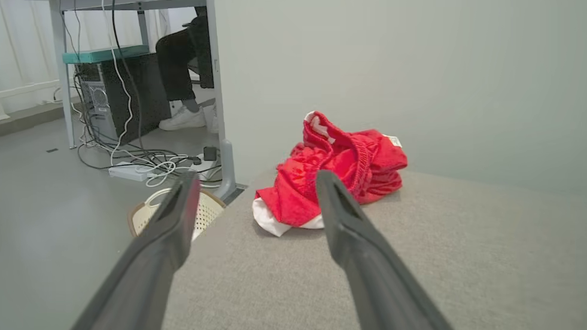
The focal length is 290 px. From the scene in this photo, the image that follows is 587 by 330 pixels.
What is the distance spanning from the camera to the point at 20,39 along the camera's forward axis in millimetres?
1615

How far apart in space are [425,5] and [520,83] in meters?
0.263

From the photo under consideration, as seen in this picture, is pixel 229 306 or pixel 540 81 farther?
pixel 540 81

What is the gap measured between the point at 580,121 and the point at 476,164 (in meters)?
0.211

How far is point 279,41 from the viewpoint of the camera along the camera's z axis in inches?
30.71

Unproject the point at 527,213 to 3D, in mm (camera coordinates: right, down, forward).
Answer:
(296, 62, 392)

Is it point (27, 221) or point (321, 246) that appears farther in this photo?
point (27, 221)

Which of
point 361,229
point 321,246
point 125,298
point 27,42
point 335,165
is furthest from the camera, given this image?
point 27,42

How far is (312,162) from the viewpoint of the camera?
1.314ft

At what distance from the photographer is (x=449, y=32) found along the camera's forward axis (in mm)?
659

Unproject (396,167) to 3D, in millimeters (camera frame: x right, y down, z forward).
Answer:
(131, 3, 389)

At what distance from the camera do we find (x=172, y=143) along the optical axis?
5.058ft

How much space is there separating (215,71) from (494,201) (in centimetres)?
75.9

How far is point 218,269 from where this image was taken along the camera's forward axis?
0.305 m

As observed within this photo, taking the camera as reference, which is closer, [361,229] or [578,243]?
[361,229]

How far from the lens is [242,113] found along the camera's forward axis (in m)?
0.905

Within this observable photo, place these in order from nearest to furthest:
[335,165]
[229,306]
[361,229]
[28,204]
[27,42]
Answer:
[361,229] → [229,306] → [335,165] → [28,204] → [27,42]

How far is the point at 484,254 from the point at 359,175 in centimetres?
14.9

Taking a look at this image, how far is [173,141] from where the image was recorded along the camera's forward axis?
1571mm

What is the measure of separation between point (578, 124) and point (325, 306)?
72.2 centimetres

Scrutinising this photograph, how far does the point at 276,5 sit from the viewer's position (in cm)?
74.5

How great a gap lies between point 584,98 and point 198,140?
148.6cm

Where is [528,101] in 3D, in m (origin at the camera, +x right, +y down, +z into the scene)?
(0.505, -0.138, 0.662)
